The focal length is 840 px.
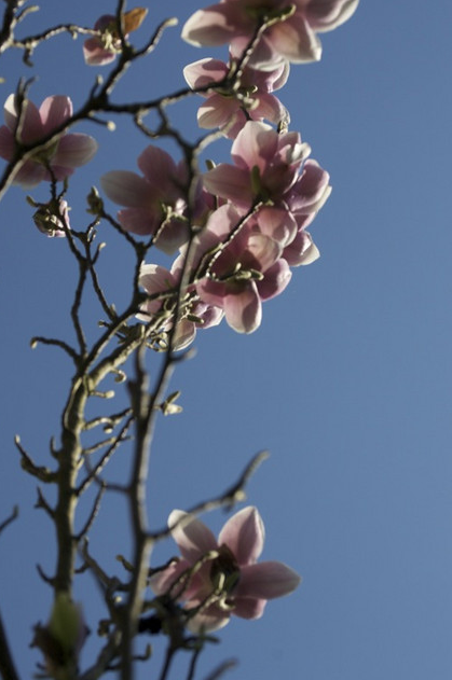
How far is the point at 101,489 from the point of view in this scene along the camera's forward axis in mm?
996

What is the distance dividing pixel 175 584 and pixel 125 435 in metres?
0.27

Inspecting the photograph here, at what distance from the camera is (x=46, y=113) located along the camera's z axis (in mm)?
1119

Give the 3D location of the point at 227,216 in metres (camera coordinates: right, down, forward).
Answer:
(0.00, -0.16, 1.10)

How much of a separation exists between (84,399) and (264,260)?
30 cm

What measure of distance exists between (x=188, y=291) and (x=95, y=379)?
179mm

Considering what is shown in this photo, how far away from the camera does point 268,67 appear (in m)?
1.00

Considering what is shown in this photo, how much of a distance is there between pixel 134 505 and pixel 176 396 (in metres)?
0.58

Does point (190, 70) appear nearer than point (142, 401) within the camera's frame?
No

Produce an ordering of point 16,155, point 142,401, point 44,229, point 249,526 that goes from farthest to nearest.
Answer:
point 44,229 → point 249,526 → point 16,155 → point 142,401

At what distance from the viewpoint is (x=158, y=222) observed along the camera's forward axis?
1.13 metres

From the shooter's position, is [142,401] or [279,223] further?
[279,223]

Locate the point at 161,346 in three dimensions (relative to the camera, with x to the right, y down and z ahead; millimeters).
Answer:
(-93, 9, 1197)

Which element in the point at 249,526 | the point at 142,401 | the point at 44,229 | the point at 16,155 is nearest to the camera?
the point at 142,401

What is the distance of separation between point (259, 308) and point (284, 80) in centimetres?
35

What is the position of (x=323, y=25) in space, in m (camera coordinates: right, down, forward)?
(0.11, -0.36, 0.98)

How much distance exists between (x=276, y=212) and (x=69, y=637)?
0.59 meters

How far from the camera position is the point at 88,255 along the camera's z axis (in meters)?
1.17

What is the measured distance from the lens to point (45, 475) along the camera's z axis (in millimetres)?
1007

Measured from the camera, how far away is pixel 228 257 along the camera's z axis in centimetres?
112

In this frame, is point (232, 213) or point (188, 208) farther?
point (232, 213)

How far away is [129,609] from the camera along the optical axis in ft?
2.04

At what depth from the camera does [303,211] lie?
1121 millimetres
